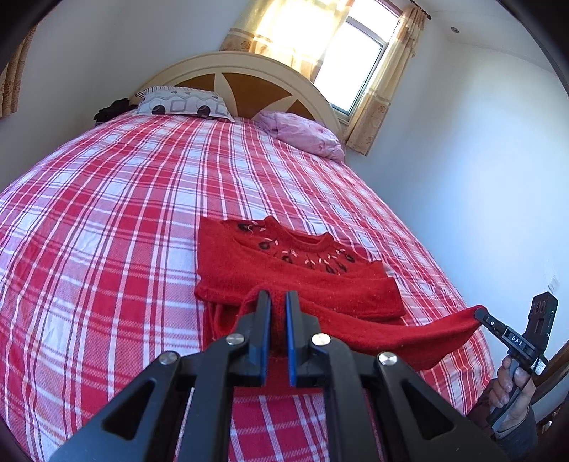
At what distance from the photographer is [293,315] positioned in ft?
0.310

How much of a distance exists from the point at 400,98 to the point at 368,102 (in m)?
0.463

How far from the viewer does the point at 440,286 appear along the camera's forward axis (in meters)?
0.586

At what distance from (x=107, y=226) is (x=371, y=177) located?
89.71 inches

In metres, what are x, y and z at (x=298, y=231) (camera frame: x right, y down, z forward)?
(0.045, -0.025, 0.493)

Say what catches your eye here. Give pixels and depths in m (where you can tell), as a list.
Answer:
- white wall (462,160)
- pink pillow (306,137): 1.227 m
- hem (409,338)
- red knitted sweater (285,274): 0.351 m
- headboard (249,76): 1.253 m
- plaid bed (107,220): 0.291 m

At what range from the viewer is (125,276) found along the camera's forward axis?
24.1 centimetres

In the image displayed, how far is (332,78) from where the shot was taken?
143.5cm

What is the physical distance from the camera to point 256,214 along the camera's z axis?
0.475 m

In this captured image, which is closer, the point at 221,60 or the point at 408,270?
the point at 408,270

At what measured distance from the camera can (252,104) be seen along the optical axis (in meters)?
1.405

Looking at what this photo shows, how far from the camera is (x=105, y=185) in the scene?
1.142 ft

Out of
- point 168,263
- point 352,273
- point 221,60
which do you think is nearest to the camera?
point 168,263

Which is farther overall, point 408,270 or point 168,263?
point 408,270

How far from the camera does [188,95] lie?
37.61 inches

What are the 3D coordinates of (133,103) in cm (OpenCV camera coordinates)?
(-109.5, -105.7, 112.4)

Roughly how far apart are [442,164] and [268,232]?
6.248 ft

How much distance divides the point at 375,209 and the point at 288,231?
0.629m
